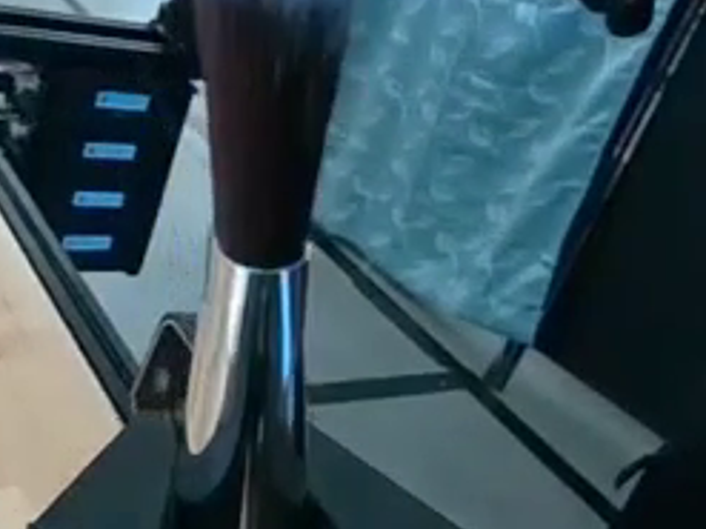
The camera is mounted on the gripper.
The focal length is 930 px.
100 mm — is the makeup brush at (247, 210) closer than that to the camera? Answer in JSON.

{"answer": true}

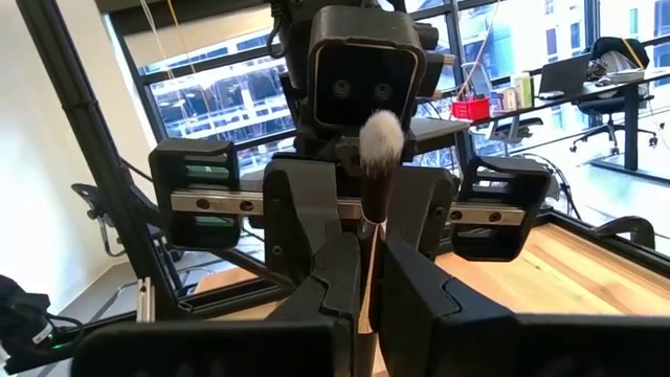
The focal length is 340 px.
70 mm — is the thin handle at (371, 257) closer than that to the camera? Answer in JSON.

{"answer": false}

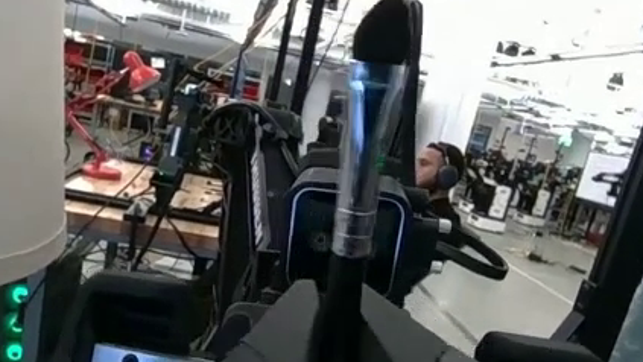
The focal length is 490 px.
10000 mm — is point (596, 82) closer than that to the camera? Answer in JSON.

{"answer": true}

